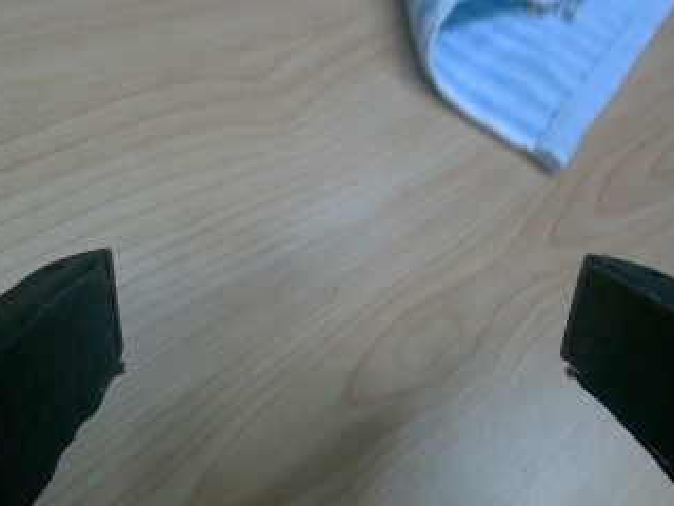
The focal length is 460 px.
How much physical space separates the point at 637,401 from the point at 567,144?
0.480 feet

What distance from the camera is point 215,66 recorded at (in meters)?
0.18

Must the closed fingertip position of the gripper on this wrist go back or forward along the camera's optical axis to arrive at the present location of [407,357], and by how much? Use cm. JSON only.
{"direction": "forward", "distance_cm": 2.3}

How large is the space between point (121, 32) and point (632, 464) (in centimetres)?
23.3

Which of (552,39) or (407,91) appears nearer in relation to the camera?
(407,91)

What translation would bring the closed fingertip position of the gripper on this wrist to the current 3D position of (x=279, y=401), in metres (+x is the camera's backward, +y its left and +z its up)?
(-0.009, 0.016, -0.033)

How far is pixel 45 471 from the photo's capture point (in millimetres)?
63

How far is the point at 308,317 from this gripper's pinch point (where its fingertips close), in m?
0.03

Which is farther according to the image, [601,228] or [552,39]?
[552,39]

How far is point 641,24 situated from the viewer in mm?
258

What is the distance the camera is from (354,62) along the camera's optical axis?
7.84 inches

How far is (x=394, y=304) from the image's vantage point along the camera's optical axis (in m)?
0.14

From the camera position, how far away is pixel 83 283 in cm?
7.2

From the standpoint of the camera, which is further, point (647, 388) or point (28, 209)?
point (28, 209)

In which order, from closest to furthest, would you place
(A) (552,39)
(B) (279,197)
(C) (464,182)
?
1. (B) (279,197)
2. (C) (464,182)
3. (A) (552,39)

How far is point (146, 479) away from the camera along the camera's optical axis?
10.7 centimetres

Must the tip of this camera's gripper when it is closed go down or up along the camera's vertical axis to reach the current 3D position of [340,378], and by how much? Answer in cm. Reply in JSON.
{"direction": "down", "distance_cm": 2.8}

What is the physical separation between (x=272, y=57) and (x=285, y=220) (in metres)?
0.08

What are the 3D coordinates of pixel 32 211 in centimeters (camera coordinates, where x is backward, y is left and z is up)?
(-13.5, 9.5, 1.3)

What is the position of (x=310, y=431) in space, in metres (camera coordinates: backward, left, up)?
(-0.121, 0.007, -0.047)

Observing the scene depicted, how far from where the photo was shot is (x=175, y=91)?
171mm

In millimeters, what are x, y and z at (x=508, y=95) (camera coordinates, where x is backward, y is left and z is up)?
(-206, -74, 69)

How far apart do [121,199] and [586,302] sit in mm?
131

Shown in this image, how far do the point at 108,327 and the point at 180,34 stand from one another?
6.02 inches

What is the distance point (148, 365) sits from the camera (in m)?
0.12

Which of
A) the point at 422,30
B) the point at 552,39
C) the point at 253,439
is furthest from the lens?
the point at 552,39
